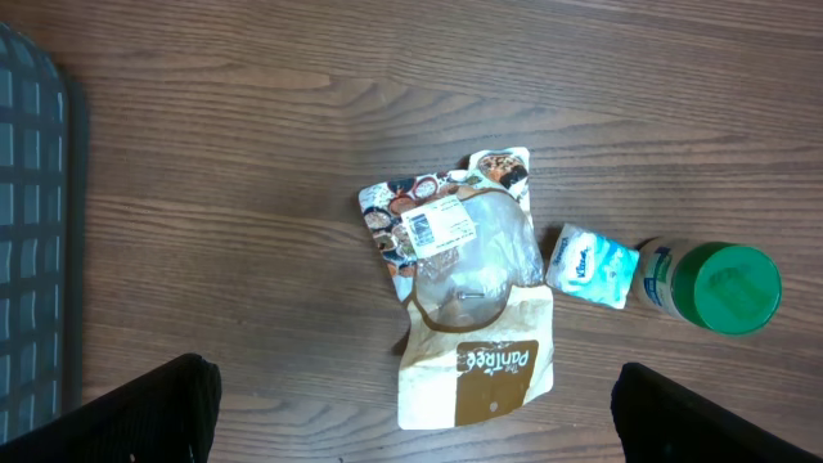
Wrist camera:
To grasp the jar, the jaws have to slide right.
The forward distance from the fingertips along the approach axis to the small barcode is twenty-one centimetres.
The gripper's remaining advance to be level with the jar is eighteen centimetres.
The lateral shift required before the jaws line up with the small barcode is one centimetre to the right.
